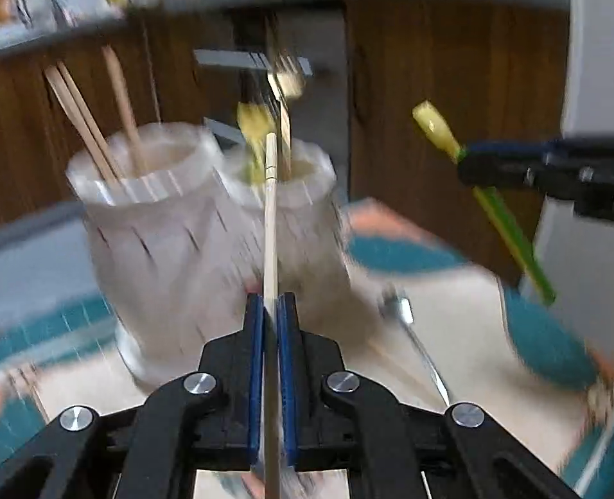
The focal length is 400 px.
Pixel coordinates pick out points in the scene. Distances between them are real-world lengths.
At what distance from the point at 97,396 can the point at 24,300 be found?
3.679ft

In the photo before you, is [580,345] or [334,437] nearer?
[334,437]

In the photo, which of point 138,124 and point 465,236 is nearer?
point 465,236

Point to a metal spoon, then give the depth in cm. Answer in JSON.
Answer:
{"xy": [413, 343], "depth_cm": 28.6}

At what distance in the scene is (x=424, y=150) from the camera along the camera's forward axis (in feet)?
2.100

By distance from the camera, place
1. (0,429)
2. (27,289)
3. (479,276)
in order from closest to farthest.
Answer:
(0,429)
(479,276)
(27,289)

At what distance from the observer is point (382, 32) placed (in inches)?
23.13

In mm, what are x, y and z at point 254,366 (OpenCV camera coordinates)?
(-12, 28, 90)

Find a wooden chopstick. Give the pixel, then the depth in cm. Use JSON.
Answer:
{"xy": [270, 227], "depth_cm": 15.0}

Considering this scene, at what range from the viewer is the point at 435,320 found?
0.996 ft

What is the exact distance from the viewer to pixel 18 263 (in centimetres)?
120.0

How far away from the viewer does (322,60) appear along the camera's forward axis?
718mm

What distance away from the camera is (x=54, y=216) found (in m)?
1.374

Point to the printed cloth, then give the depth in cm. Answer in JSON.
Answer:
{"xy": [465, 368], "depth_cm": 26.1}

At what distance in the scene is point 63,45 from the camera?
110.6 centimetres

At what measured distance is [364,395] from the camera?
0.260 feet

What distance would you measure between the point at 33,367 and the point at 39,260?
1249 millimetres

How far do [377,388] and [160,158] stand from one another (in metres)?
0.201

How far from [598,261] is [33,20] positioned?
6.954 feet

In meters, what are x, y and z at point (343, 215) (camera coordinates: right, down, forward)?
(0.041, -0.037, 0.432)

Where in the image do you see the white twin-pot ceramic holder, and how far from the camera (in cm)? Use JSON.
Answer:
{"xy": [169, 240], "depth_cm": 18.8}
